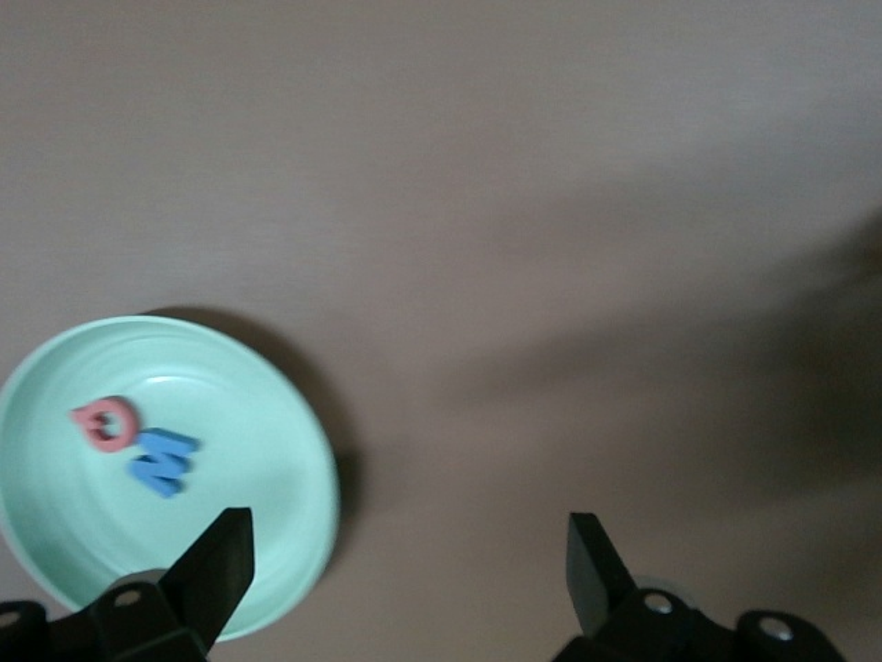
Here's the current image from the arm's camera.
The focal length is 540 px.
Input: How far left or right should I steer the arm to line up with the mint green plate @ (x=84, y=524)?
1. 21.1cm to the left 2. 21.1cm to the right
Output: 1
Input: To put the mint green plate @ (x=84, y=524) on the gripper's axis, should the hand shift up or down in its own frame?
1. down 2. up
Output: 1
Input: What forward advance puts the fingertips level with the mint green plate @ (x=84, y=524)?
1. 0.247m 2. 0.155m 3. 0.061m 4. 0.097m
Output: 2
